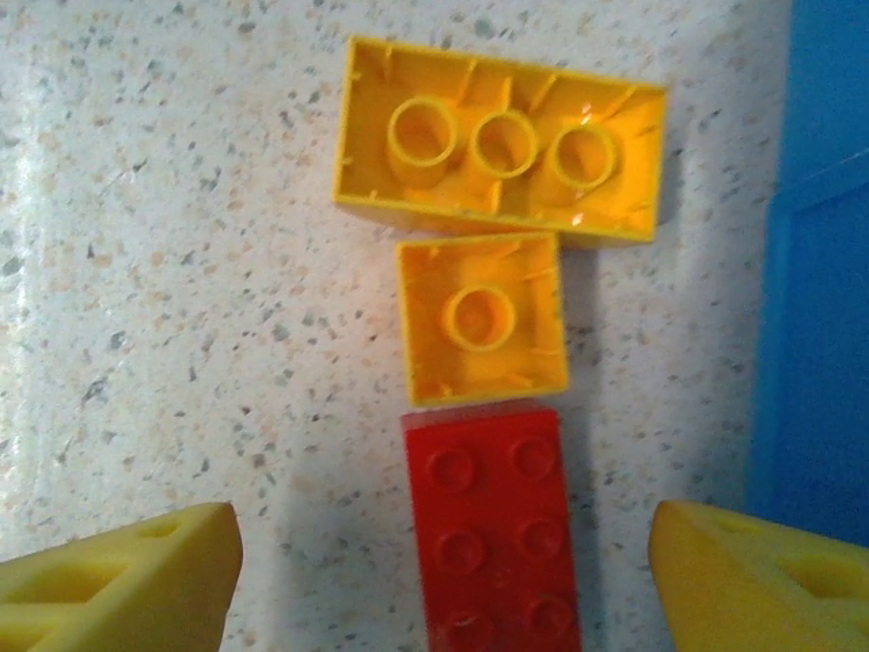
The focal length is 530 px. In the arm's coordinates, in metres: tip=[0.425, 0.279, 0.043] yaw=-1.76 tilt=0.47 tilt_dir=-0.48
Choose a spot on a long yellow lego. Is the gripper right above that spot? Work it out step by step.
Long yellow lego: pixel (501, 136)
Going straight down, the gripper lands at: (435, 505)
Offset right in the image ≈ 0.015 m
Offset up in the image ≈ 0.073 m
Image right, in the arm's axes = (cos(yaw), sin(yaw)) = (cos(-1.76), sin(-1.76)) = (-0.188, -0.982)
Image up, in the arm's axes = (-sin(yaw), cos(yaw)) = (0.982, -0.188)
Move = offset right * image right + offset up * image up = 0.015 * (-0.188, -0.982) + 0.073 * (0.982, -0.188) = (0.069, -0.028) m
New position = tip + move = (0.425, 0.279) + (0.069, -0.028) = (0.494, 0.251) m
Distance to move = sqrt(0.069^2 + (-0.028)^2) = 0.074 m
Lined up (within 0.02 m)? 0.074 >= 0.02, so no
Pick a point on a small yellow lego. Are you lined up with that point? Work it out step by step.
Small yellow lego: pixel (485, 319)
Going straight down, the gripper lands at: (435, 505)
Offset right in the image ≈ 0.010 m
Offset up in the image ≈ 0.037 m
Image right, in the arm's axes = (cos(yaw), sin(yaw)) = (cos(-1.76), sin(-1.76)) = (-0.188, -0.982)
Image up, in the arm's axes = (-sin(yaw), cos(yaw)) = (0.982, -0.188)
Move = offset right * image right + offset up * image up = 0.010 * (-0.188, -0.982) + 0.037 * (0.982, -0.188) = (0.034, -0.017) m
New position = tip + move = (0.425, 0.279) + (0.034, -0.017) = (0.459, 0.262) m
Distance to move = sqrt(0.034^2 + (-0.017)^2) = 0.038 m
Lined up (within 0.02 m)? 0.038 >= 0.02, so no
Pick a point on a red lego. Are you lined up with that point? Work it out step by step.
Red lego: pixel (496, 530)
Going straight down, the gripper lands at: (435, 505)
Offset right in the image ≈ 0.012 m
Offset up in the image ≈ -0.006 m
Image right, in the arm's axes = (cos(yaw), sin(yaw)) = (cos(-1.76), sin(-1.76)) = (-0.188, -0.982)
Image up, in the arm's axes = (-sin(yaw), cos(yaw)) = (0.982, -0.188)
Move = offset right * image right + offset up * image up = 0.012 * (-0.188, -0.982) + (-0.006) * (0.982, -0.188) = (-0.008, -0.011) m
New position = tip + move = (0.425, 0.279) + (-0.008, -0.011) = (0.417, 0.268) m
Distance to move = sqrt((-0.008)^2 + (-0.011)^2) = 0.014 m
Lined up (within 0.02 m)? 0.014 < 0.02, so yes
